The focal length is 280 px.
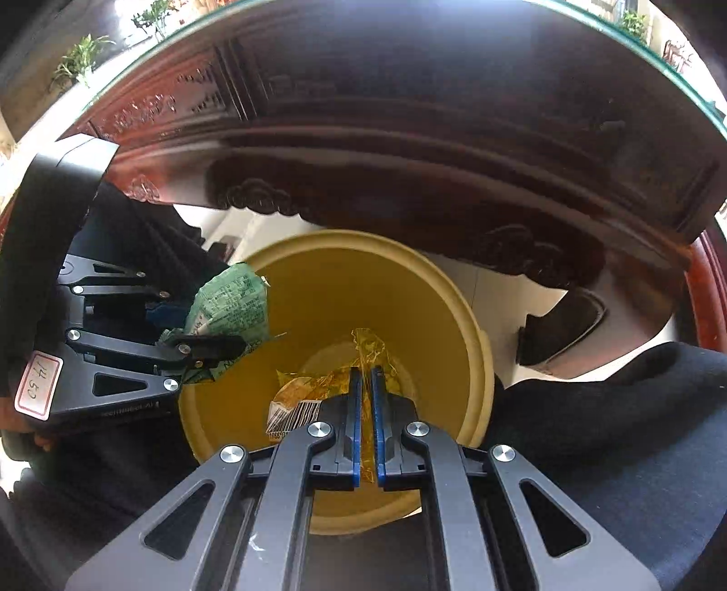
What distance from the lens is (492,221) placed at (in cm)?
21.1

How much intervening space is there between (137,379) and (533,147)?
0.274 meters

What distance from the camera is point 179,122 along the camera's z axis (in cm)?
23.4

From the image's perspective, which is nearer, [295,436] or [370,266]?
[295,436]

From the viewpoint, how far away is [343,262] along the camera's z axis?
0.976ft

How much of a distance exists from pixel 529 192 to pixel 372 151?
13.1 cm

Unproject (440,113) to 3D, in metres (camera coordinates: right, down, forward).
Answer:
(0.057, -0.140, 0.163)

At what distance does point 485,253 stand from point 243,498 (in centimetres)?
25.1

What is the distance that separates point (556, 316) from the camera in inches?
13.58

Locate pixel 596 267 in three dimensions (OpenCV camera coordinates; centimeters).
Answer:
(21.6, -3.5, 18.9)

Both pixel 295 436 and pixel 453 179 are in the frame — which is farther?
pixel 453 179

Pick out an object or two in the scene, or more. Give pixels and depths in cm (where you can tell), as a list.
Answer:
- yellow wrapper (314, 400)
- table (409, 113): 17.2 cm

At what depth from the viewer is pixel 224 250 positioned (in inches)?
24.79

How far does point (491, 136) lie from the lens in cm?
16.1

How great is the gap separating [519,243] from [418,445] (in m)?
0.209

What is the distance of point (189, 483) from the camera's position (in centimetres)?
5.1

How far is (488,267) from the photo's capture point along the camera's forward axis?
24.5 centimetres
